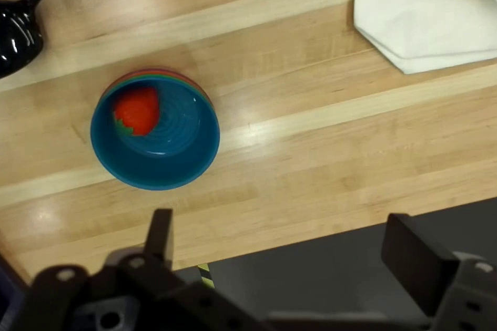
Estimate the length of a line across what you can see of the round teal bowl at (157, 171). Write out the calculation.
Actual size: about 12.3 cm
Opposite edges: (155, 68), (155, 190)
Apparent size = 190 - 68 = 122 px
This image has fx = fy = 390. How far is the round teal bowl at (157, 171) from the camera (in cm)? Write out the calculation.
Distance from the camera = focal length * actual size / apparent size = 390 * 12.3 / 122 = 39.3 cm
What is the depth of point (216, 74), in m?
0.400
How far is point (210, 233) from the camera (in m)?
0.518
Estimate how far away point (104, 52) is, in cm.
37.8
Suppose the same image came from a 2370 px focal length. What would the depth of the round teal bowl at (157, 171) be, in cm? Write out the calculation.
Distance from the camera = focal length * actual size / apparent size = 2370 * 12.3 / 122 = 238.9 cm
